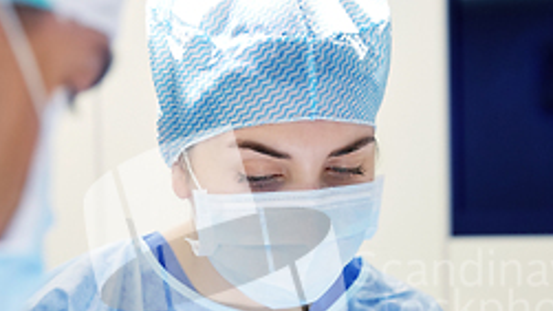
Input: What's farther from the viewpoint: the surface at (23,129) or the blue surgical cap seen at (265,47)?
A) the blue surgical cap seen at (265,47)
B) the surface at (23,129)
Output: A)
Input: How much farther from the camera is the surface at (318,164) than the surface at (109,3)?
A) 236mm
B) 507mm
Output: A)
Input: I'd like the distance from the camera to the surface at (9,272).
A) 1264mm
B) 582mm
Output: B)
Input: From the blue surgical cap seen at (265,47), how far is the surface at (9,272)?
A) 308mm
B) 454mm
Output: A)
